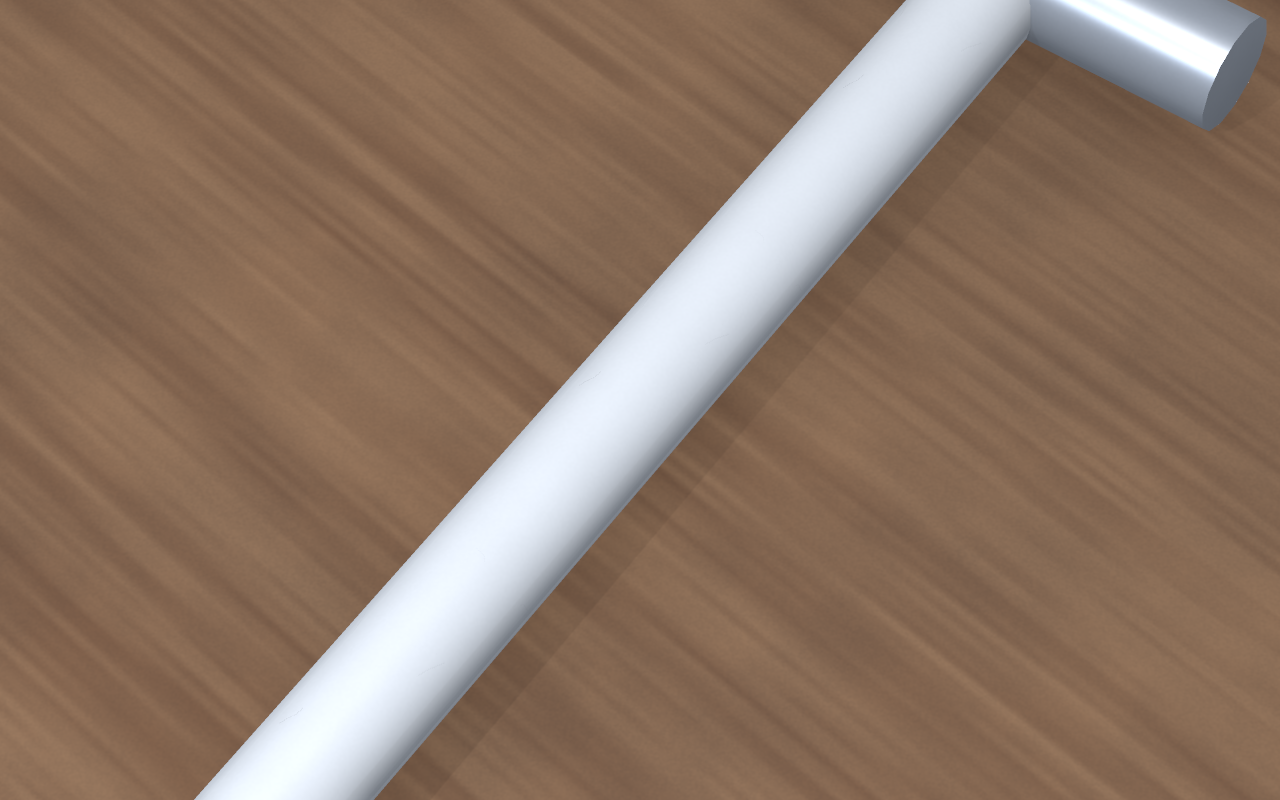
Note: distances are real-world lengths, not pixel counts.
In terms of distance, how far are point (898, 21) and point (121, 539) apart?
196 mm

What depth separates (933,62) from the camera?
0.743 metres

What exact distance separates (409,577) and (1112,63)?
19.7 centimetres

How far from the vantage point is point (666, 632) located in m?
0.690

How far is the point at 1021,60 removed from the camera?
77.5 cm

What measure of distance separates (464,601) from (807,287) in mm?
106

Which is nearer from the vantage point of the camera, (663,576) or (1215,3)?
(663,576)

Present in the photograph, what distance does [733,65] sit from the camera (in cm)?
77.5

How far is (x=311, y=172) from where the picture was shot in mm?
759

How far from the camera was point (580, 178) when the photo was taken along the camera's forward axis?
0.757 meters

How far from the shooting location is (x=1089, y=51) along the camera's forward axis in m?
0.757

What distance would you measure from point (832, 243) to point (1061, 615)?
0.301ft

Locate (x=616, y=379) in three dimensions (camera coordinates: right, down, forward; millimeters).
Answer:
(-5, -4, 695)

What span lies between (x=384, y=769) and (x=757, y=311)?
0.124m

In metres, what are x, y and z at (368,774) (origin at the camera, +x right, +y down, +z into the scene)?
(-0.050, 0.069, 0.652)

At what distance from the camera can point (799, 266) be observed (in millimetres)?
718

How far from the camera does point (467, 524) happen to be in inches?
26.61

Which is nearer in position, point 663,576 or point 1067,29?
point 663,576

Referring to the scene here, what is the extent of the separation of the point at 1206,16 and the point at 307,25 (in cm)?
19.6

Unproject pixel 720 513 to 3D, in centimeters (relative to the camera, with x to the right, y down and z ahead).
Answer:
(1.6, 2.3, 70.6)

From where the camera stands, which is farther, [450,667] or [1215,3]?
[1215,3]
